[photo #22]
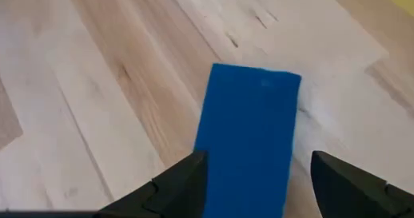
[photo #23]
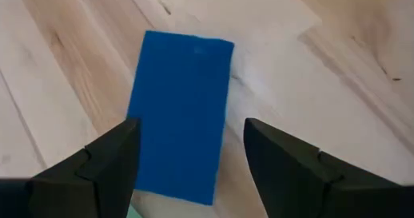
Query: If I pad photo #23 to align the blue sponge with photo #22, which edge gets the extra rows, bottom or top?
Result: Top
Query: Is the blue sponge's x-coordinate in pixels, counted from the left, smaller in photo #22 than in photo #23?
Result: No
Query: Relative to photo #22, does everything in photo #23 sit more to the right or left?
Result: Left
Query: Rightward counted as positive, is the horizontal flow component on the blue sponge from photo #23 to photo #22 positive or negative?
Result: Positive
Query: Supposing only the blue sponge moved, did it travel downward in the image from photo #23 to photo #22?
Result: Yes
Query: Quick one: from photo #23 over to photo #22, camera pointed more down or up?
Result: Up
